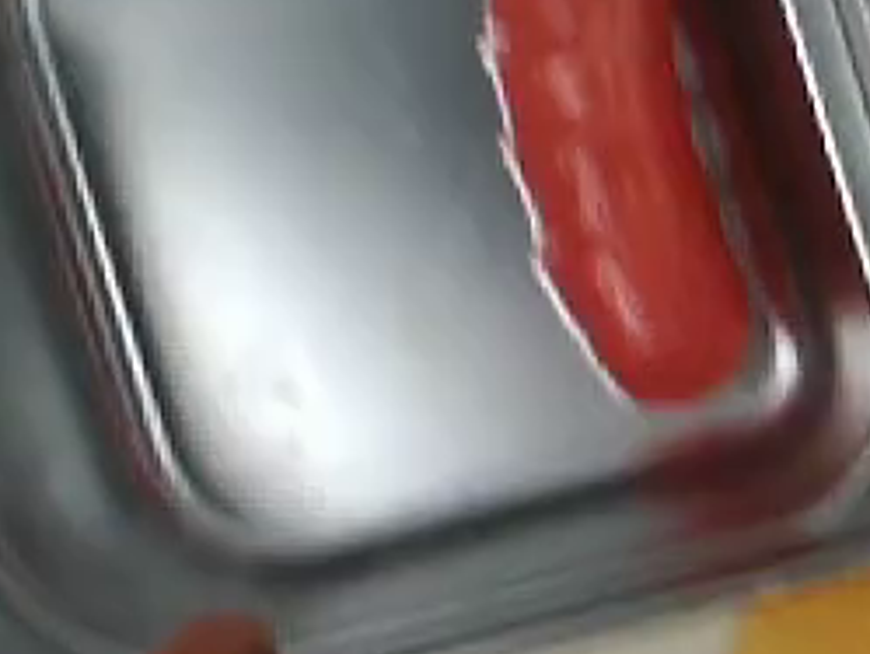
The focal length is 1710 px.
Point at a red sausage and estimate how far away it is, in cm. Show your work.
Position in the image: (634, 257)
Edges: (509, 121), (680, 87)
Size in pixels = √((680 − 509)² + (121 − 87)²) = 174 px
Real size ≈ 2.5 cm
Depth = focal length × real size / size in pixels = 1710 × 2.5 / 174 = 24.6 cm
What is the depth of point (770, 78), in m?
0.243
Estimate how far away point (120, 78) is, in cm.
27.7
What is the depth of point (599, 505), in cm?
26.9
